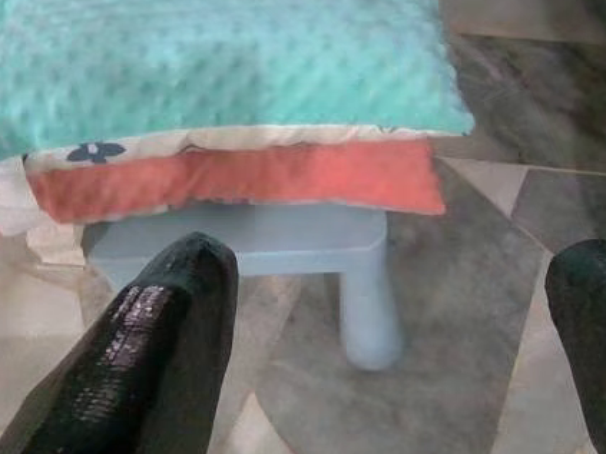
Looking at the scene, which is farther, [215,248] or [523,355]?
[523,355]

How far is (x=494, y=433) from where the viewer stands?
72.3 cm

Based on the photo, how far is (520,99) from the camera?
100.7cm

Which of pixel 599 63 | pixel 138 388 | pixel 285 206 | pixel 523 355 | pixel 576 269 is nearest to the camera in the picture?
pixel 138 388

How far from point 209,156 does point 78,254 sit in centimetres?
16.2

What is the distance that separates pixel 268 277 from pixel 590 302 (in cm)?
79.6

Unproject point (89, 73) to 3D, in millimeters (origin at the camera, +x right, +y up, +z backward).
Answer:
(-169, 122, -477)

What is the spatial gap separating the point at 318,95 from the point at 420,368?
0.459 metres

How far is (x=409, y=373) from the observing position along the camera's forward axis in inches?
30.55

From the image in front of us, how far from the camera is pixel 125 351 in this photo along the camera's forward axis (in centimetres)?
6.7

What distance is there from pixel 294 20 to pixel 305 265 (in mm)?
231

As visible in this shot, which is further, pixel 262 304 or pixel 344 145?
pixel 262 304

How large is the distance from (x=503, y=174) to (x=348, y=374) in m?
0.414

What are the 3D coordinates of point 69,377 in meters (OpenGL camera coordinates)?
(-0.025, -0.016, -0.065)

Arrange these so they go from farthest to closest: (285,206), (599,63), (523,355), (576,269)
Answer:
(599,63) > (523,355) > (285,206) > (576,269)

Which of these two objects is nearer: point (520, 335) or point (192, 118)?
point (192, 118)

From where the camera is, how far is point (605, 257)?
0.087m

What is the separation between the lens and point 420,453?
0.720 meters

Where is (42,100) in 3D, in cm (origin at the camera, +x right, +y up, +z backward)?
(-20.7, 10.0, -47.9)

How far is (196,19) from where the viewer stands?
1.558ft

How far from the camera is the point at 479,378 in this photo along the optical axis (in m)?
0.761

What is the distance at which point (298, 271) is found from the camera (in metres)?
0.590
